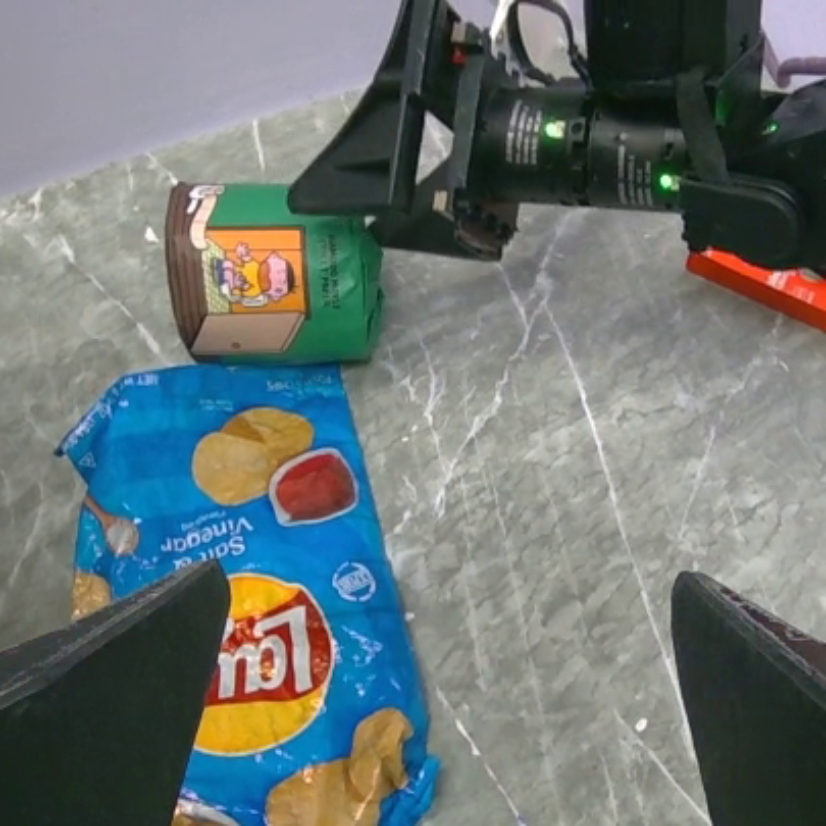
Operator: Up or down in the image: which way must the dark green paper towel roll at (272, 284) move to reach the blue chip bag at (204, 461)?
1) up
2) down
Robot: 2
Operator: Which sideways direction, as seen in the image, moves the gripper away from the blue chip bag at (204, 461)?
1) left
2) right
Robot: 2
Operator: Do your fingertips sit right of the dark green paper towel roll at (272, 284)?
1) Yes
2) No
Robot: 1
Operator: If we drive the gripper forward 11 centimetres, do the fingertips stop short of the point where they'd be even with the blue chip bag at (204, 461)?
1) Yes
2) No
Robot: 1
